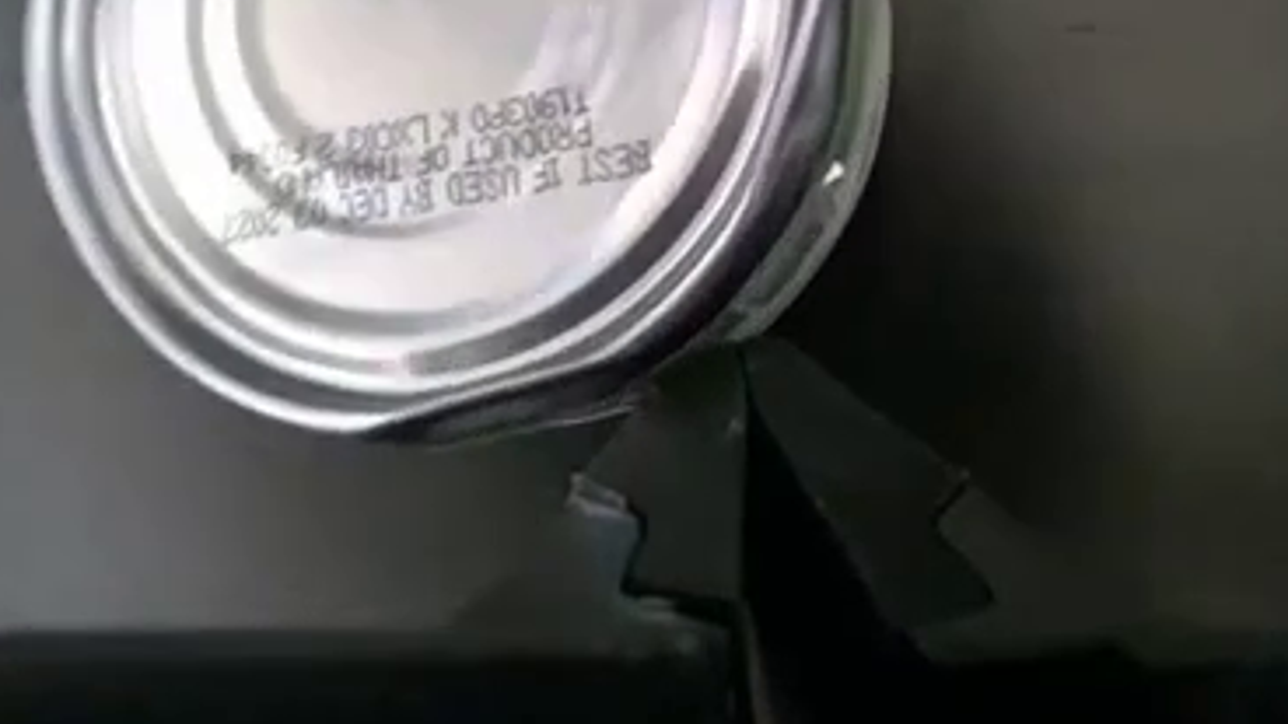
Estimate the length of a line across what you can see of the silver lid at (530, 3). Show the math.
Physical size: about 7.8 cm
Edge pixels: (33, 3), (838, 3)
Apparent size = 838 - 33 = 805 px
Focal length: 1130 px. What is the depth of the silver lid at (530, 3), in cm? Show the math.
Depth = focal length * physical size / apparent size = 1130 * 7.8 / 805 = 10.9 cm
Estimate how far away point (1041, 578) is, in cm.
6.1
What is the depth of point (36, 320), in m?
0.164
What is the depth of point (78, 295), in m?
0.162
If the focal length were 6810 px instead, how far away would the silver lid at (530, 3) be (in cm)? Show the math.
Depth = focal length * physical size / apparent size = 6810 * 7.8 / 805 = 66.0 cm
